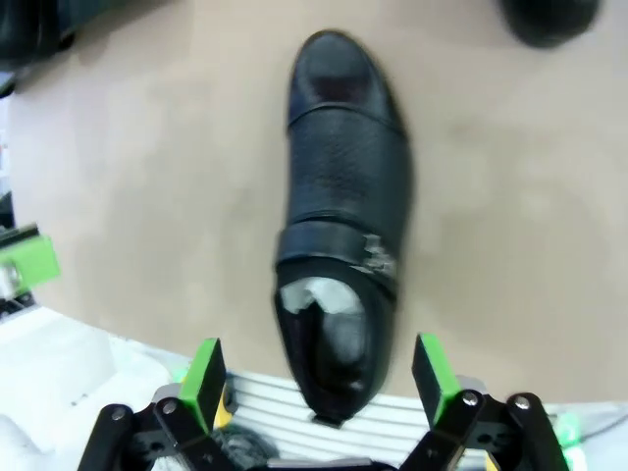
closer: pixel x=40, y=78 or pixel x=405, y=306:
pixel x=405, y=306
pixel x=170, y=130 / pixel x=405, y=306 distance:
27.2 centimeters
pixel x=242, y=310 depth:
33.8 centimeters
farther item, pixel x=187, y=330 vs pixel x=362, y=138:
pixel x=187, y=330
